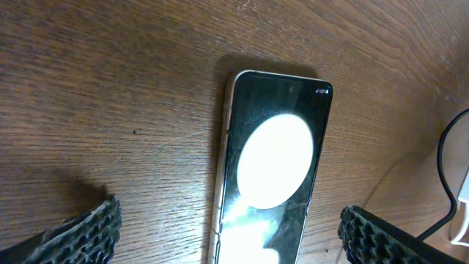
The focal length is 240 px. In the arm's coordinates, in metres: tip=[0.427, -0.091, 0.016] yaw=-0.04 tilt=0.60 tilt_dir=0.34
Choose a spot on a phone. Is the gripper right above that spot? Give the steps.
Phone: at (277, 103)
Spot straight below the gripper: (201, 186)
Offset right in the image ≈ 0.039 m
Offset up in the image ≈ 0.041 m
Image right, in the arm's axes = (cos(yaw), sin(yaw)) = (cos(-0.04), sin(-0.04)) = (0.999, -0.040)
Image up, in the arm's axes = (-sin(yaw), cos(yaw)) = (0.040, 0.999)
Move = offset right × image right + offset up × image up = 0.039 × (0.999, -0.040) + 0.041 × (0.040, 0.999) = (0.041, 0.039) m
Goal = tip + move = (0.427, -0.091) + (0.041, 0.039) = (0.468, -0.052) m
Distance to move = √(0.041² + 0.039²) = 0.057 m
Lined up (within 0.02 m)? 0.057 ≥ 0.02, so no
